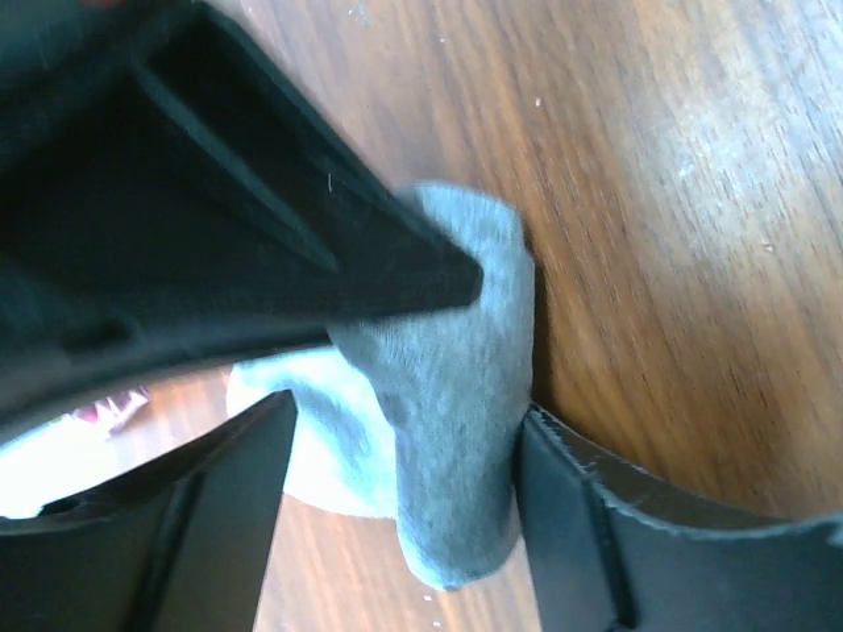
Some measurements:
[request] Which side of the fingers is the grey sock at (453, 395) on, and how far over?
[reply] 1.3 centimeters to the right
